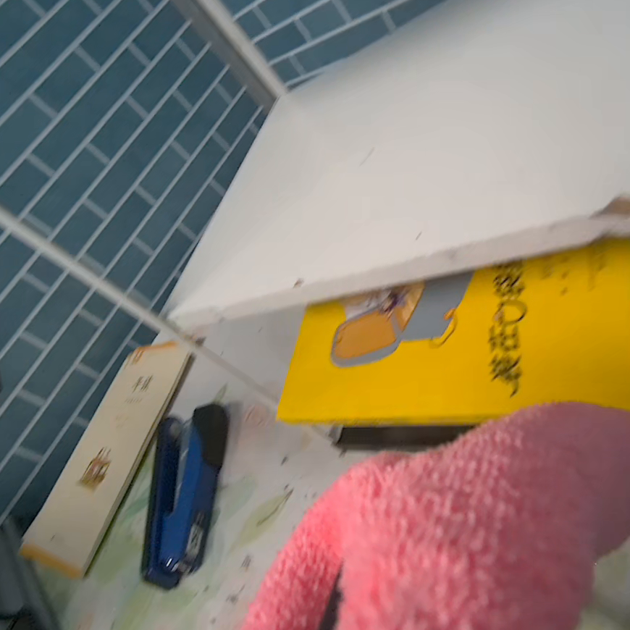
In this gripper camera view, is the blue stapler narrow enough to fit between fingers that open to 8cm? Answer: yes
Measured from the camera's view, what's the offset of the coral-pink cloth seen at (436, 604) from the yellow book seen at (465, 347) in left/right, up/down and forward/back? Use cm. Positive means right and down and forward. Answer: (-3.7, 1.3, -18.2)
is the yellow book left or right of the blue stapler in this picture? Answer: right
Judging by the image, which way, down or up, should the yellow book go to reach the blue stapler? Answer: down
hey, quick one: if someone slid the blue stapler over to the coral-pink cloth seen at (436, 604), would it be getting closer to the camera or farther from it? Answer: closer
